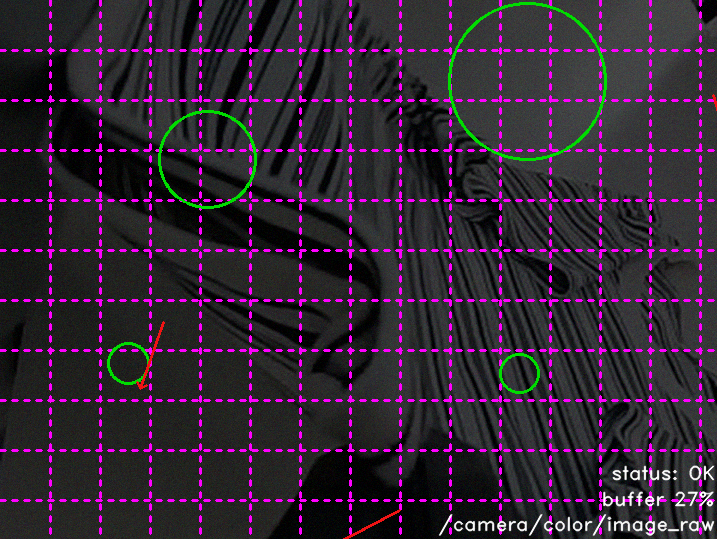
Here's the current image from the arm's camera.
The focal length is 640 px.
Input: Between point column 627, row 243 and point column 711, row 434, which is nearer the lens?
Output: Point column 711, row 434.
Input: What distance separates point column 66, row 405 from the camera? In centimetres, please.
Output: ~20.5 centimetres.
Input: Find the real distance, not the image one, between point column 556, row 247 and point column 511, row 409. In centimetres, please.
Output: ~12.5 centimetres.
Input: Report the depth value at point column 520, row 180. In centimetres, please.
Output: ~36.8 centimetres.
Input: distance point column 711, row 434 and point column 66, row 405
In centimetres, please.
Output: ~28.8 centimetres.
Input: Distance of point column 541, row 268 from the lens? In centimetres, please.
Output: ~33.1 centimetres.
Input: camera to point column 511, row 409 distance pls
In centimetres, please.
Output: ~25.4 centimetres.
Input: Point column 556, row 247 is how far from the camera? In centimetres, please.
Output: ~34.7 centimetres.
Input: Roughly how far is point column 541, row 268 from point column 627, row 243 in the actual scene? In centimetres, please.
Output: ~8.7 centimetres.
